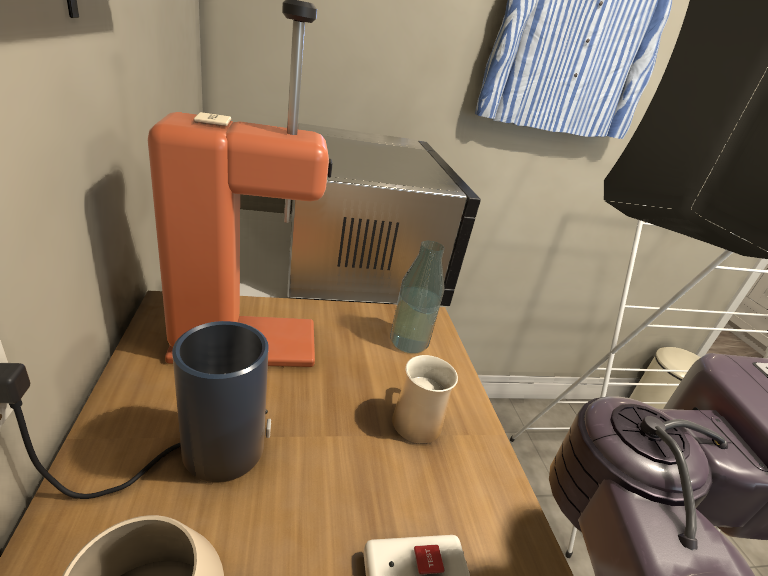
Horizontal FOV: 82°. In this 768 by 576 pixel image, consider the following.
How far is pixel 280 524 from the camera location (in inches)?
19.95

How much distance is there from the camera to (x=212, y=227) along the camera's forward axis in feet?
1.933

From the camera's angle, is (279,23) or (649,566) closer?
(649,566)

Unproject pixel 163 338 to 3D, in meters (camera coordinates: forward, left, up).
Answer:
(0.739, 0.367, -0.084)

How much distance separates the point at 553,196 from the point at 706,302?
3.340 ft

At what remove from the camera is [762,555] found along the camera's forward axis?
5.328 feet

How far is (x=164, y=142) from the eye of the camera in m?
0.526

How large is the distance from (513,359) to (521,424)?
29.0 cm

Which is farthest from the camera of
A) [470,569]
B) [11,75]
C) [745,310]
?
[745,310]

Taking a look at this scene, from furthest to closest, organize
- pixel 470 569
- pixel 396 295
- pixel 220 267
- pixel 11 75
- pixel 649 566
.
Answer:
1. pixel 396 295
2. pixel 220 267
3. pixel 470 569
4. pixel 11 75
5. pixel 649 566

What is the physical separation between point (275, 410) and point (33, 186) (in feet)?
1.306

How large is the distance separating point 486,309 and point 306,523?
1430 millimetres

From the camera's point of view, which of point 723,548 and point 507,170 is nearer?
point 723,548

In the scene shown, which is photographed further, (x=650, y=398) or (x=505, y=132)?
(x=650, y=398)

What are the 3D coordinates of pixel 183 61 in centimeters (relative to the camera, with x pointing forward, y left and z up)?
(103.6, 46.8, 52.9)

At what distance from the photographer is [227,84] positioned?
1.259m

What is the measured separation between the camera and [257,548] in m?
0.480

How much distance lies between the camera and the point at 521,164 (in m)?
1.523

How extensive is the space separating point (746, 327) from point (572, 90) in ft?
8.583

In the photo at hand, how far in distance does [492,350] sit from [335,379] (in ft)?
4.473

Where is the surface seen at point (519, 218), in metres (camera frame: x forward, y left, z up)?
(1.633, -0.498, 0.256)

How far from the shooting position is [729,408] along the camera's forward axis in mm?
389

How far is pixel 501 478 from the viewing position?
612mm
